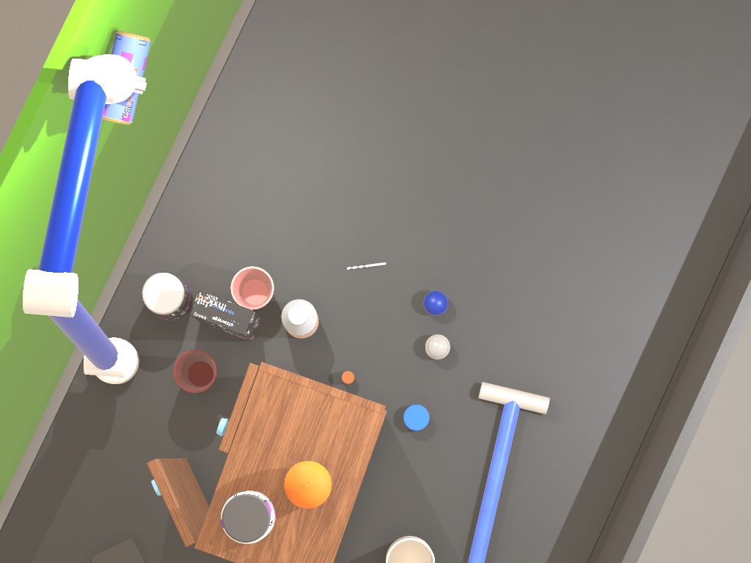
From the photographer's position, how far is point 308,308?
3.164 meters

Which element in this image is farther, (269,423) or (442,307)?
(442,307)

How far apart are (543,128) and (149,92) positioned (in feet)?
2.423

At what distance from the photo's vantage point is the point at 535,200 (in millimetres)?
3299

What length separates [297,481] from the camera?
2.749 m

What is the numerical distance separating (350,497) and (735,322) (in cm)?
64.4

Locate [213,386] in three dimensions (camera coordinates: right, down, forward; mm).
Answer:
(-259, 168, 3274)

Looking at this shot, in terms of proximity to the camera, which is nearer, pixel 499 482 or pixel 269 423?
pixel 269 423

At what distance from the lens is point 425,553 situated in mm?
3247

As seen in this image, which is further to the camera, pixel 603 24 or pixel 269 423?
pixel 603 24

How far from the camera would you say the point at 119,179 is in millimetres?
3713

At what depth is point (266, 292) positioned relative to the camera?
3.282m

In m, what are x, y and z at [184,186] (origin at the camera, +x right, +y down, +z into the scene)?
(-0.308, -0.153, 3.301)

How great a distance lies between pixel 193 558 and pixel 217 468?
0.478 feet

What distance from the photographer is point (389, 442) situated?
326.6 cm

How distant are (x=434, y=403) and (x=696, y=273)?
1.539 ft

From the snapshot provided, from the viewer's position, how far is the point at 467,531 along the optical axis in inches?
128.12

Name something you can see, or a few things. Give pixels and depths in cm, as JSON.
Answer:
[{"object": "ball", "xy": [436, 303], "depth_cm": 324.5}, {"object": "jar", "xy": [167, 296], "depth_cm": 315.2}]
